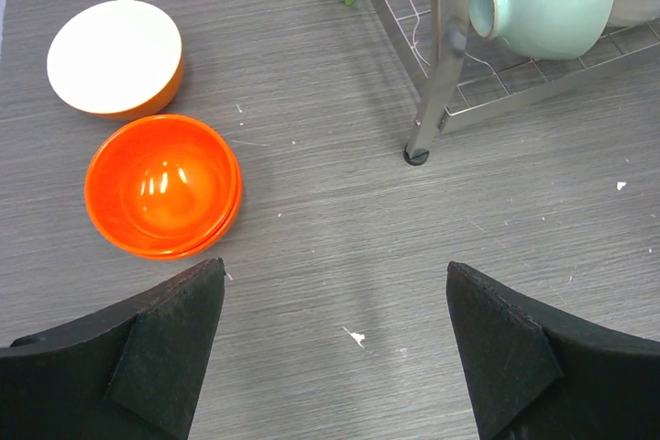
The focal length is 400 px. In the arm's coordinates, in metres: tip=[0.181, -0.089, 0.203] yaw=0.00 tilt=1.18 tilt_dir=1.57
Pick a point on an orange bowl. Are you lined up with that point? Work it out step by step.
Orange bowl: pixel (163, 183)
Spot straight below the gripper: (337, 314)
Error right in the image ~ -0.141 m
Error up in the image ~ 0.099 m
Image right, in the arm's axes = (cos(yaw), sin(yaw)) = (cos(0.00), sin(0.00)) = (1.000, 0.000)
Image up, in the arm's axes = (-sin(yaw), cos(yaw)) = (0.000, 1.000)
Move = error right * image right + error up * image up = -0.141 * (1.000, 0.000) + 0.099 * (0.000, 1.000) = (-0.141, 0.099) m
New position = tip + move = (0.181, -0.089) + (-0.141, 0.099) = (0.040, 0.010) m
Distance to move = sqrt((-0.141)**2 + 0.099**2) = 0.172 m
Lined up (within 0.02 m)? 0.172 >= 0.02, so no
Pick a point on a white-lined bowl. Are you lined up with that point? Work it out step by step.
White-lined bowl: pixel (115, 57)
Spot straight below the gripper: (337, 314)
Error right in the image ~ -0.199 m
Error up in the image ~ 0.219 m
Image right, in the arm's axes = (cos(yaw), sin(yaw)) = (cos(0.00), sin(0.00)) = (1.000, 0.000)
Image up, in the arm's axes = (-sin(yaw), cos(yaw)) = (0.000, 1.000)
Move = error right * image right + error up * image up = -0.199 * (1.000, 0.000) + 0.219 * (0.000, 1.000) = (-0.199, 0.219) m
New position = tip + move = (0.181, -0.089) + (-0.199, 0.219) = (-0.018, 0.130) m
Distance to move = sqrt((-0.199)**2 + 0.219**2) = 0.296 m
Lined up (within 0.02 m)? 0.296 >= 0.02, so no
